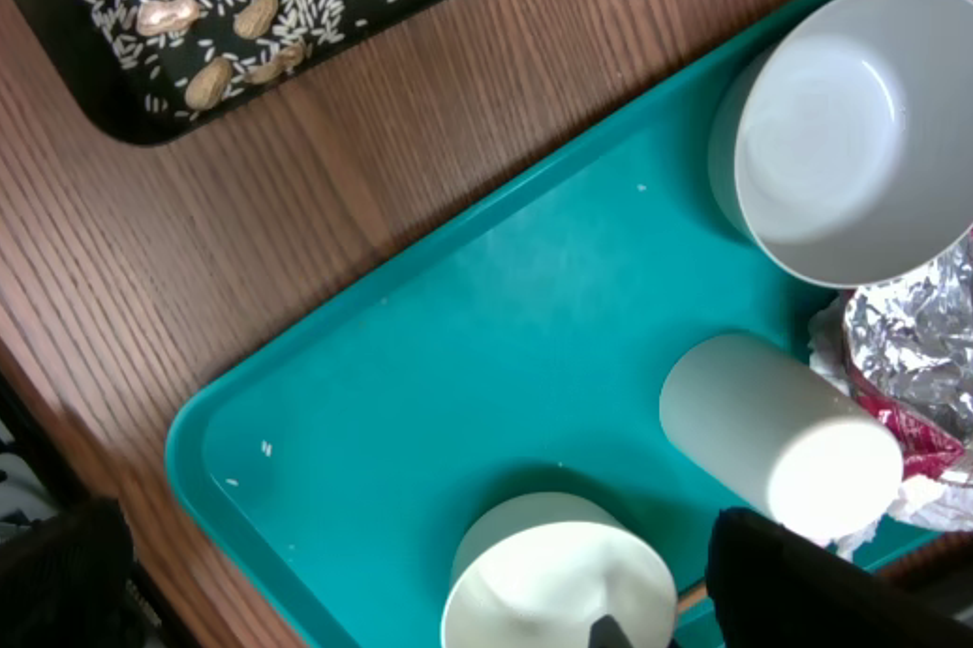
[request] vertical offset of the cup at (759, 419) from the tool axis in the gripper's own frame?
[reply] 3.2 in down
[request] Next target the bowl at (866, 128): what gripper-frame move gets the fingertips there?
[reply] 8.3 in right, 1.0 in up, 8.9 in forward
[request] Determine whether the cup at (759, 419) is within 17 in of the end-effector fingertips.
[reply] yep
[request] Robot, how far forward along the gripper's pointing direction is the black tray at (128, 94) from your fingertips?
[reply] 8.2 in
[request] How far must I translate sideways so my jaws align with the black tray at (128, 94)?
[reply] 5.0 in left
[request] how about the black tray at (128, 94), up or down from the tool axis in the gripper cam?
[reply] up
